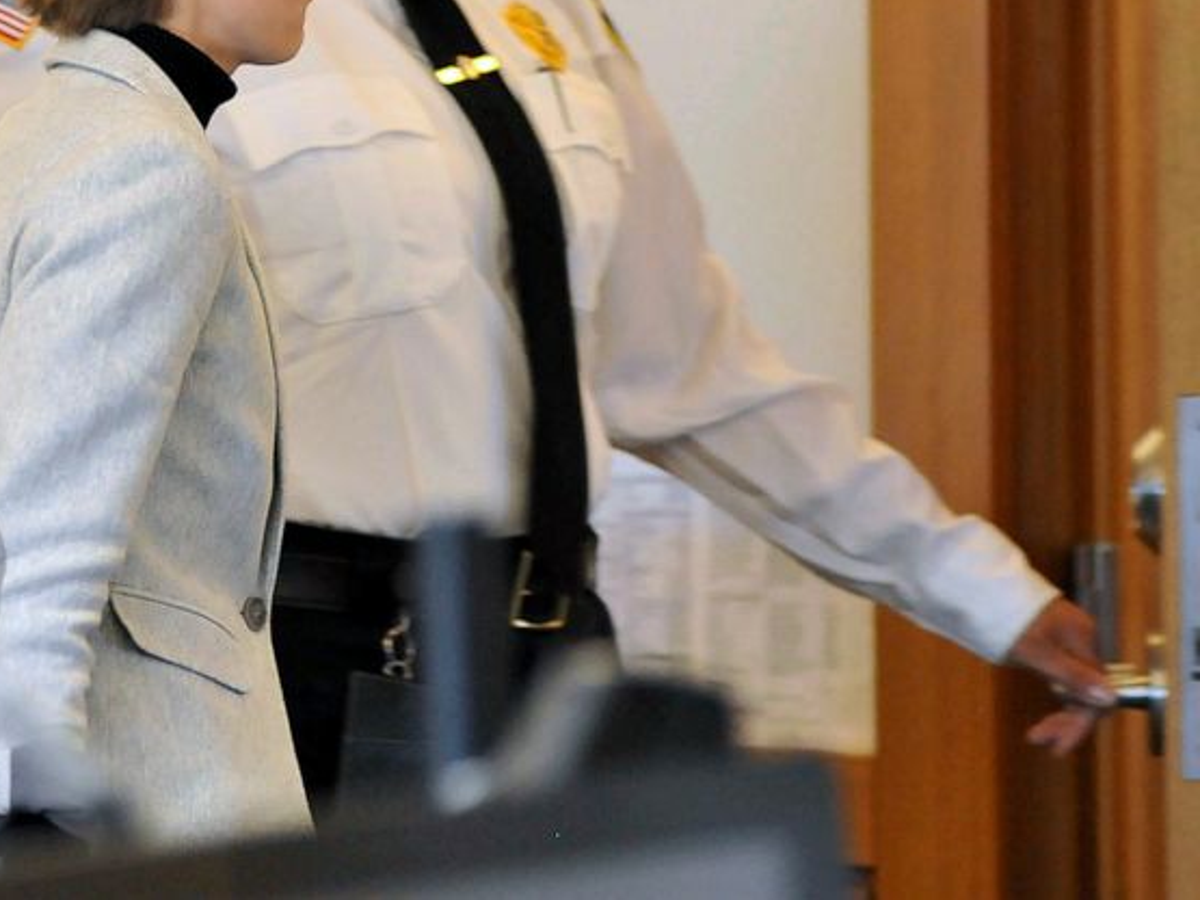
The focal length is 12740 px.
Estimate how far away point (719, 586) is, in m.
8.150
